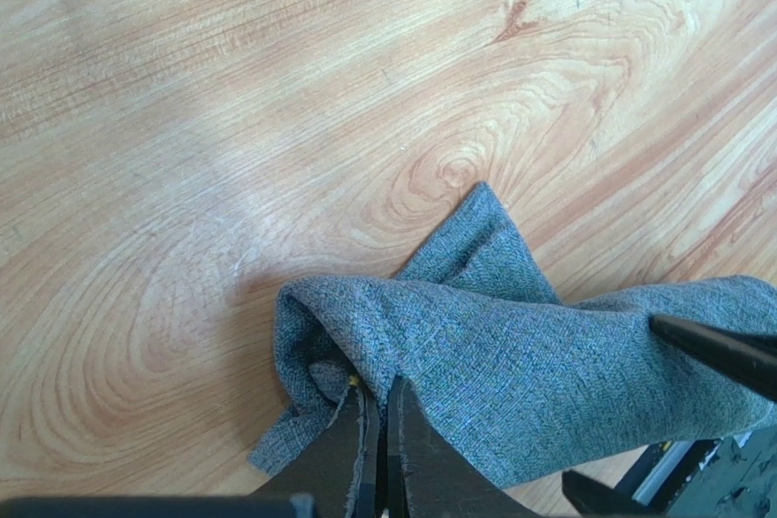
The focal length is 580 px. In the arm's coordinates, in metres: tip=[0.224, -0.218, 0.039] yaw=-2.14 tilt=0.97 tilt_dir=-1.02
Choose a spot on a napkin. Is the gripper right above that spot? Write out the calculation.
Napkin: at (558, 369)
Where the gripper would land: (326, 377)
Offset right in the image ~ 0.054 m
Offset up in the image ~ 0.005 m
Image right, in the arm's axes = (cos(yaw), sin(yaw)) = (cos(-2.14), sin(-2.14)) = (-0.539, -0.842)
Image up, in the arm's axes = (-sin(yaw), cos(yaw)) = (0.842, -0.539)
Move = offset right * image right + offset up * image up = 0.054 * (-0.539, -0.842) + 0.005 * (0.842, -0.539) = (-0.025, -0.048) m
Target = tip + move = (0.224, -0.218) + (-0.025, -0.048) = (0.199, -0.266) m
Length of the move = sqrt((-0.025)**2 + (-0.048)**2) = 0.054 m
Lined up (within 0.02 m)? 0.054 >= 0.02, so no
